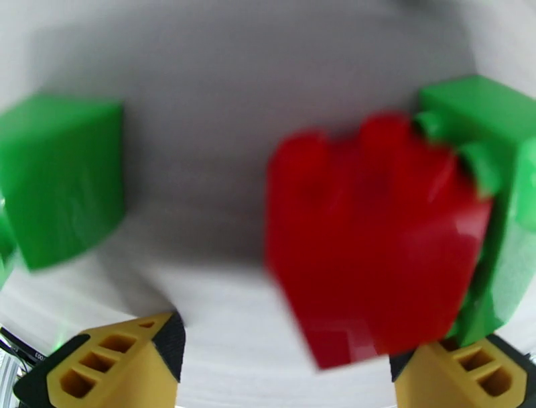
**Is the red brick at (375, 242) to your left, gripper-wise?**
no

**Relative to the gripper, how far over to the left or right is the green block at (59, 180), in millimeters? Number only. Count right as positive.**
-42

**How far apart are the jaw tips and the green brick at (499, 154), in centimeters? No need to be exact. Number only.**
9

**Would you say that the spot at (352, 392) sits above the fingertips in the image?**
no

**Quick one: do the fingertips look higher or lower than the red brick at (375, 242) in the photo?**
lower

